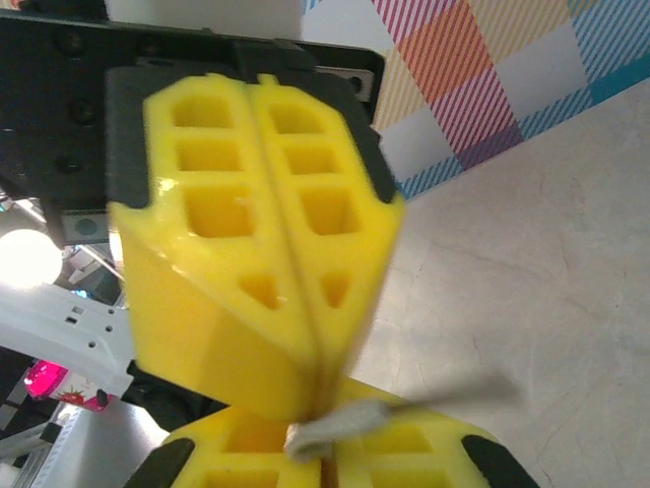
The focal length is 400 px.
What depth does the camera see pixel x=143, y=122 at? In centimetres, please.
approximately 6.8 cm
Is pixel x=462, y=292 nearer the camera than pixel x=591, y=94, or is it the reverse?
pixel x=462, y=292
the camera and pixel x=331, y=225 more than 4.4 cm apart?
yes
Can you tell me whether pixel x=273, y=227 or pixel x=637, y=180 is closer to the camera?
pixel x=273, y=227
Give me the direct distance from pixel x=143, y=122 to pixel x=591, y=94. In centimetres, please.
approximately 59.6 cm
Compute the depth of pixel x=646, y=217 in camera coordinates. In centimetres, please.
approximately 32.3 cm
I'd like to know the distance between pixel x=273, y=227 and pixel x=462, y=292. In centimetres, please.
approximately 35.6 cm
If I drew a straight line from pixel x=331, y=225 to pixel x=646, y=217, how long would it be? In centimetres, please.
approximately 36.5 cm
